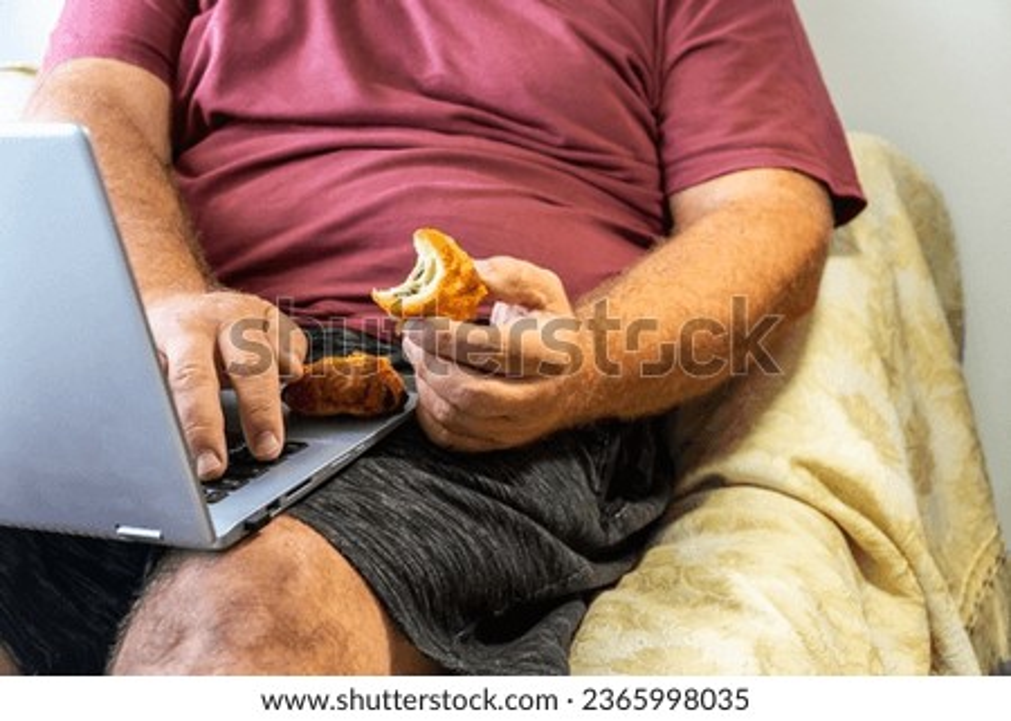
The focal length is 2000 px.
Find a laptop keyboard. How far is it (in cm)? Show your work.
Position in the image: (246, 470)
Opposite edges: (205, 493), (299, 441)
Size in the image = √((299 − 205)² + (493 − 441)²) = 107 px
Physical size ≈ 7.5 cm
Distance from the camera = focal length × physical size / size in the image = 2000 × 7.5 / 107 = 140.2 cm
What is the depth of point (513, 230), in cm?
168.5
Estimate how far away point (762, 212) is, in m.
1.708
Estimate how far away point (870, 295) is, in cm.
189.2
